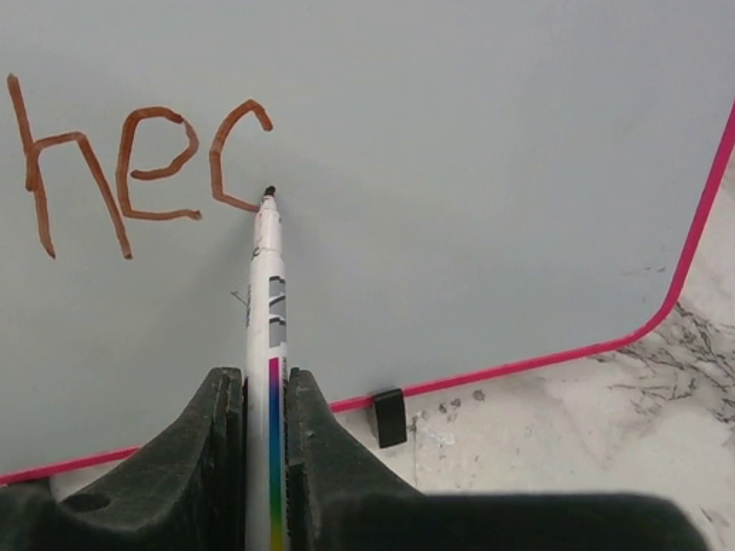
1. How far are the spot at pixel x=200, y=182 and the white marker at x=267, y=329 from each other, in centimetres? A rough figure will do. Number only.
6
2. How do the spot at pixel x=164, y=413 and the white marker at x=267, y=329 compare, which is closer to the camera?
white marker at x=267, y=329
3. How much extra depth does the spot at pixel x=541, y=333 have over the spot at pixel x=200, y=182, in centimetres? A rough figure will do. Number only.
8
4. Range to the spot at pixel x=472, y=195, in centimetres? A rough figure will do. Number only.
22
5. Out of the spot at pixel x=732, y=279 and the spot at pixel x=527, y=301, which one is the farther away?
spot at pixel x=732, y=279
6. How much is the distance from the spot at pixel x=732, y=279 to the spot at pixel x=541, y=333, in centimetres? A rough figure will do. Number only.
14
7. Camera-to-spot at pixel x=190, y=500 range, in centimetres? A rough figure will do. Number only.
7
